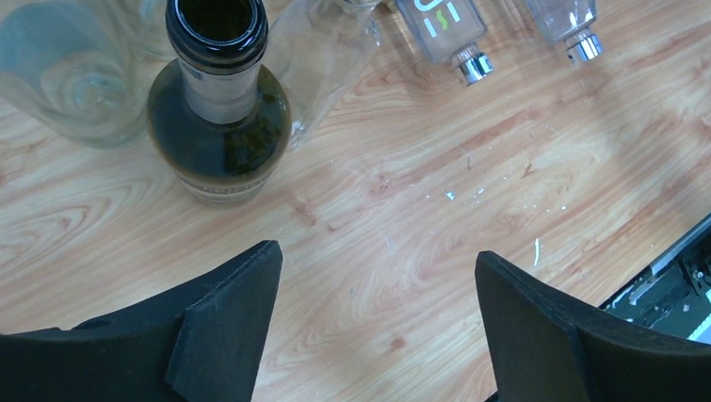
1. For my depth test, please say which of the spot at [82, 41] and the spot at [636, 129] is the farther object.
the spot at [636, 129]
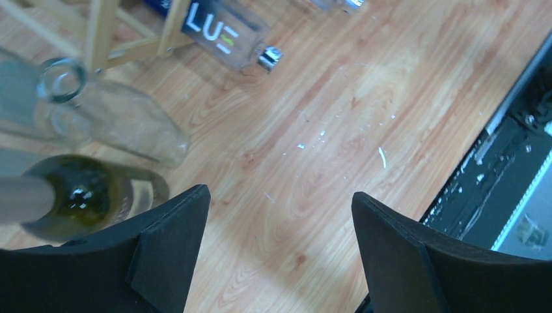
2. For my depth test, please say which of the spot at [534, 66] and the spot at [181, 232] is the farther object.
the spot at [534, 66]
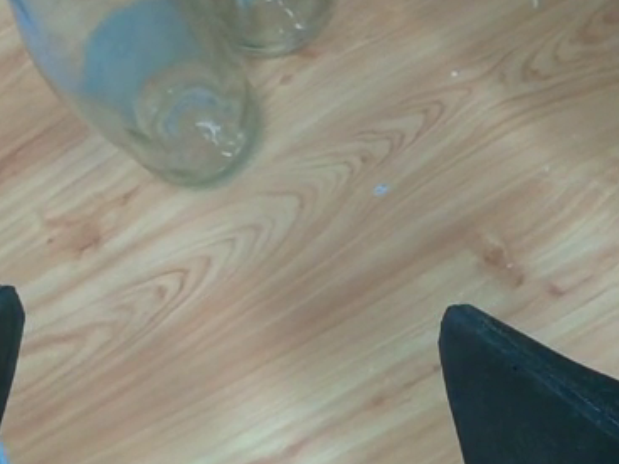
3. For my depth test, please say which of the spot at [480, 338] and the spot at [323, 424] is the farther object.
the spot at [323, 424]
